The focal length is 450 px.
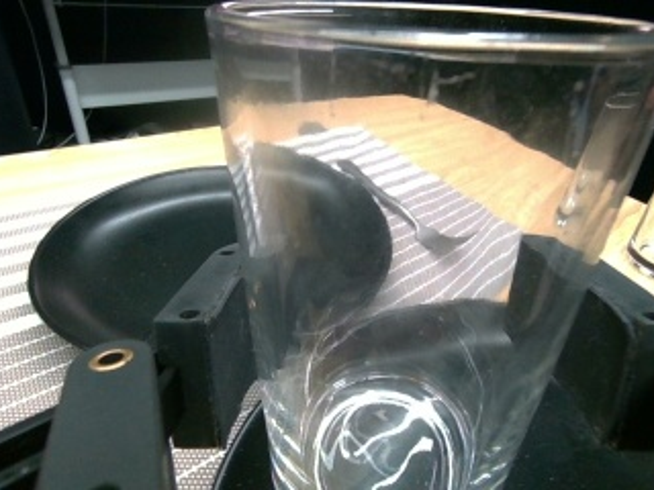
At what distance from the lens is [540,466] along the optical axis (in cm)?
18.4

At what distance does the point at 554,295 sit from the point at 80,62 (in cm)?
199.8

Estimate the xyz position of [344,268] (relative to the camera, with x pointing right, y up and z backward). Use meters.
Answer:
(0.003, -0.003, -0.062)

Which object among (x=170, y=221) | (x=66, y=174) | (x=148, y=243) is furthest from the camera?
(x=66, y=174)

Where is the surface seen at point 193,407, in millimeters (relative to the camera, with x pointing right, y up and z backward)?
(-22, -27, -75)

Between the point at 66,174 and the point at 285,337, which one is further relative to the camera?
the point at 66,174

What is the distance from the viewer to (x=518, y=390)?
0.074 m

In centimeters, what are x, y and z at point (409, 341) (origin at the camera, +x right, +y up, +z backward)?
(1.3, -1.5, -6.7)

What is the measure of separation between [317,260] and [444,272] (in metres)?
0.018

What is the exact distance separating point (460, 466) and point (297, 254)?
0.050 metres

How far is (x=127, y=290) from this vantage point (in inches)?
10.60

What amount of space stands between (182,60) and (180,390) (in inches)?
74.39

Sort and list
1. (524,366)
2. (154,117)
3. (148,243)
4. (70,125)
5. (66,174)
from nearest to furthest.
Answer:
(524,366) → (148,243) → (66,174) → (70,125) → (154,117)

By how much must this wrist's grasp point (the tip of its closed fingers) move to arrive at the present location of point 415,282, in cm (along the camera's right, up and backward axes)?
(-0.5, -0.3, 4.9)

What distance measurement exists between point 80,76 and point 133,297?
1.608 m

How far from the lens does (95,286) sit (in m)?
0.265

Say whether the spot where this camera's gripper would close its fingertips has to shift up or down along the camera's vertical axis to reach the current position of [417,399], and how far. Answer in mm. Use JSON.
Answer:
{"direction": "down", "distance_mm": 23}

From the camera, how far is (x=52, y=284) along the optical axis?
250 mm

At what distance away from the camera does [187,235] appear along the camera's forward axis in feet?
1.042

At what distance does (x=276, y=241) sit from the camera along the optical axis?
66 millimetres

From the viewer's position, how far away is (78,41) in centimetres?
164.6

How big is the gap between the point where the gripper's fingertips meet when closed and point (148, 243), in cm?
24.0

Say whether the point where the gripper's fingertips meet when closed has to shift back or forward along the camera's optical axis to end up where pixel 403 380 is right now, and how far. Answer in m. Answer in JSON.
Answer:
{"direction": "back", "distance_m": 0.040}

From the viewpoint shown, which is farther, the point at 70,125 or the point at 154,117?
the point at 154,117

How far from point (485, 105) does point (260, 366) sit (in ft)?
0.204

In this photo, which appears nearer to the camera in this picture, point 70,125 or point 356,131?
point 356,131

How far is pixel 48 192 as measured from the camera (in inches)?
14.62
